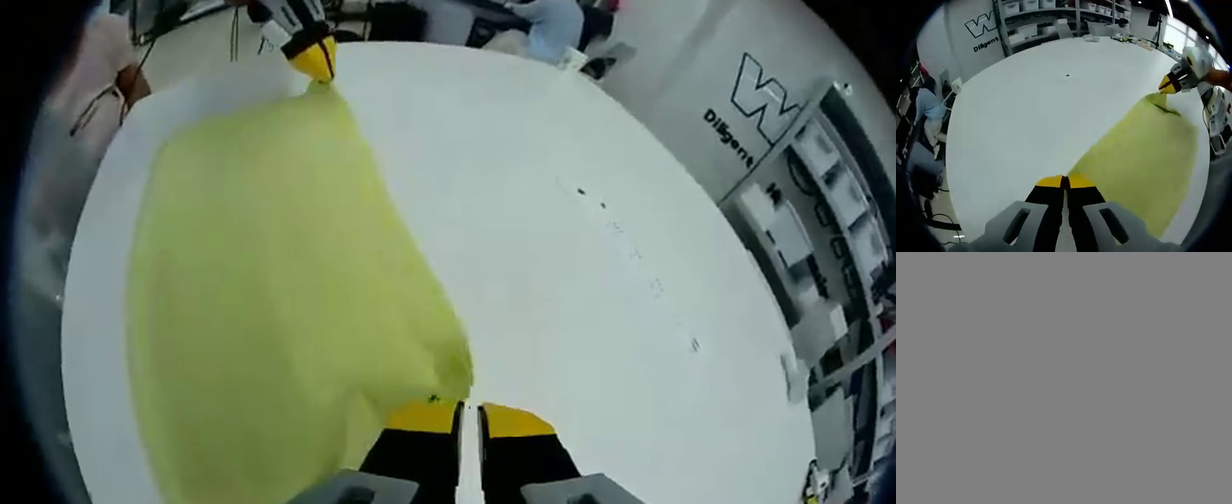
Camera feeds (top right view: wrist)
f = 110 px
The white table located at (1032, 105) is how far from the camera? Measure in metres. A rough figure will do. 0.26 metres
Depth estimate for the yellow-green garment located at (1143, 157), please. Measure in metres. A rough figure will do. 0.15 metres
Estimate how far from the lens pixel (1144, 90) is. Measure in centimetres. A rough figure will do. 28 centimetres
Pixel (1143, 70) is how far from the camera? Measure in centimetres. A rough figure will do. 38 centimetres
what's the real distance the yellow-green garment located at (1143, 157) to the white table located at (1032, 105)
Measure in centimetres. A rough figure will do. 26 centimetres
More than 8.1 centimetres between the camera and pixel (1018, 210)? Nope
